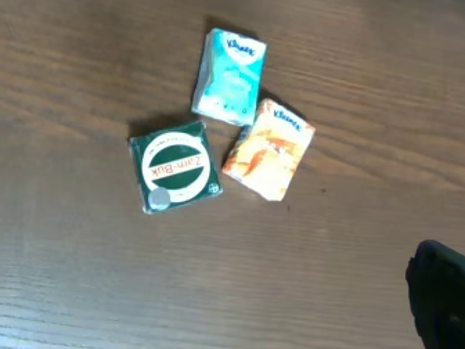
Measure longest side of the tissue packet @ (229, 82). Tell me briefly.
Tip to tip, the tissue packet @ (229, 82) measures about 76 millimeters.

